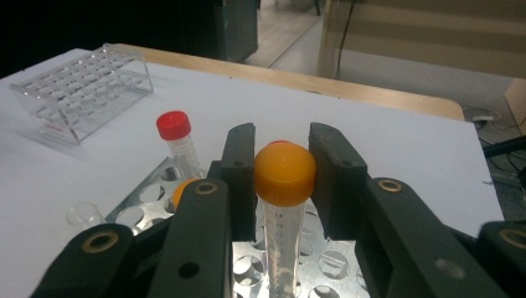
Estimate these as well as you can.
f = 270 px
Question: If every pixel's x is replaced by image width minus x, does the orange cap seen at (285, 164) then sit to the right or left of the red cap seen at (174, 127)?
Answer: left

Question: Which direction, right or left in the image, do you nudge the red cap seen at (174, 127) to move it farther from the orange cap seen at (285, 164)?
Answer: left

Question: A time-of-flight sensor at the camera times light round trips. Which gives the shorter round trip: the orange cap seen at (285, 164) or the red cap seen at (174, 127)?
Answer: the orange cap

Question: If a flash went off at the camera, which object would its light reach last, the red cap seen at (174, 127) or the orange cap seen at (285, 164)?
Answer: the red cap

